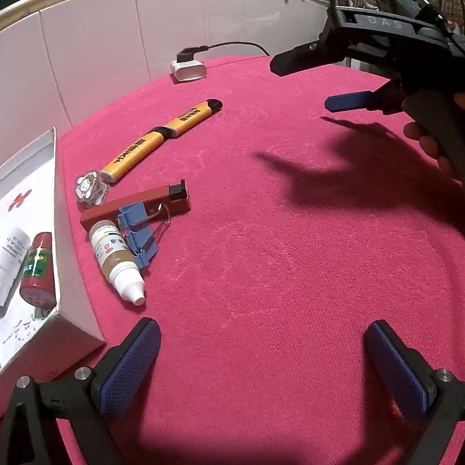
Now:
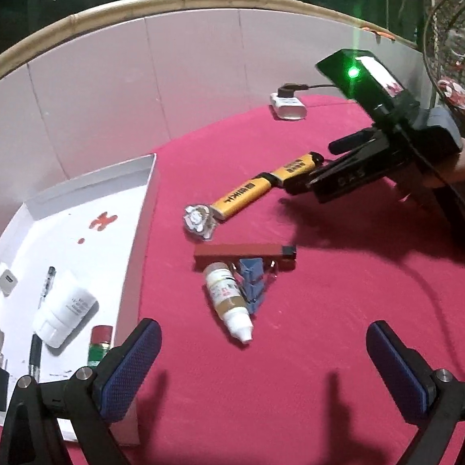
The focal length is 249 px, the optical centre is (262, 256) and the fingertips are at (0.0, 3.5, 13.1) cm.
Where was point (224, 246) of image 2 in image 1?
[109, 203]
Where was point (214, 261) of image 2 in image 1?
[99, 220]
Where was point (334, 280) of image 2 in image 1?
[238, 213]
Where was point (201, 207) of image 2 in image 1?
[90, 174]
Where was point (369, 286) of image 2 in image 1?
[284, 212]
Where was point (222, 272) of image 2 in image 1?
[105, 229]
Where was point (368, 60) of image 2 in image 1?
out of view
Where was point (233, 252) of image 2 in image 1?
[117, 206]
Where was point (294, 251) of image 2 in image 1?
[183, 187]
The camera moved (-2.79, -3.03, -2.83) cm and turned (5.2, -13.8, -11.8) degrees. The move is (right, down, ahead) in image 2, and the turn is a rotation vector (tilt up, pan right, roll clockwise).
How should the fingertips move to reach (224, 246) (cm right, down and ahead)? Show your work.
Match in image 1: (109, 203)
Lens distortion: too large to triangulate
Depth by eye ≈ 19.1 cm
Right of the camera = (x - centre x) * depth / focal length = (224 - 262) * 19.1 / 249 = -2.9 cm
Down from the camera = (y - centre y) * depth / focal length = (246 - 256) * 19.1 / 249 = -0.8 cm
Offset = (right, down, depth) - fingertips = (-2.9, -0.8, 19.1) - (0.0, 3.5, 13.1) = (-2.9, -4.3, 6.0) cm
Would closing now pinch that exact spot? no
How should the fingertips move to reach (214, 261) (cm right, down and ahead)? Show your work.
Match in image 1: (99, 220)
Lens distortion: too large to triangulate
Depth by eye ≈ 19.0 cm
Right of the camera = (x - centre x) * depth / focal length = (214 - 262) * 19.0 / 249 = -3.7 cm
Down from the camera = (y - centre y) * depth / focal length = (261 - 256) * 19.0 / 249 = 0.4 cm
Offset = (right, down, depth) - fingertips = (-3.7, 0.4, 19.0) - (0.0, 3.5, 13.1) = (-3.7, -3.1, 5.9) cm
Would closing now pinch that exact spot? no
